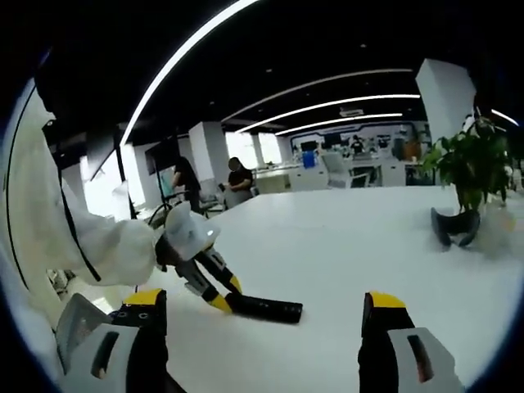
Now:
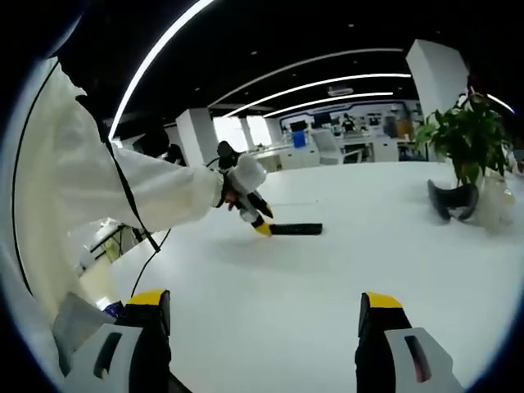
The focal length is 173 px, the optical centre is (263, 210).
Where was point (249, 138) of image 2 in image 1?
[259, 156]
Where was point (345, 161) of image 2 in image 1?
[352, 184]
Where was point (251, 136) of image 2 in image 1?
[262, 153]
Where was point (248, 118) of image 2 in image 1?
[260, 135]
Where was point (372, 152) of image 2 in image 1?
[379, 175]
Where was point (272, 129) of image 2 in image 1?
[282, 148]
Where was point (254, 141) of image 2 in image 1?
[264, 158]
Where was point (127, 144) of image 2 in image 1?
[140, 151]
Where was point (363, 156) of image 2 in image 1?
[371, 179]
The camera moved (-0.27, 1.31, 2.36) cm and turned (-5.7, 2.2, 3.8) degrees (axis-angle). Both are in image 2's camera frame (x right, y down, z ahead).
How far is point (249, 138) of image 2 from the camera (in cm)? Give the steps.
Match in image 1: (259, 156)
Lens distortion: small
Without the rotation = (259, 156) rotated by (5.7, -2.2, -3.8) degrees = (248, 137)
Shift in x = 248 - 249 = -1 px, too small to triangulate
Depth ≈ 475.6 cm
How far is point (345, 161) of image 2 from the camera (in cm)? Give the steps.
Match in image 1: (352, 184)
Lens distortion: too large to triangulate
Depth ≈ 184.4 cm
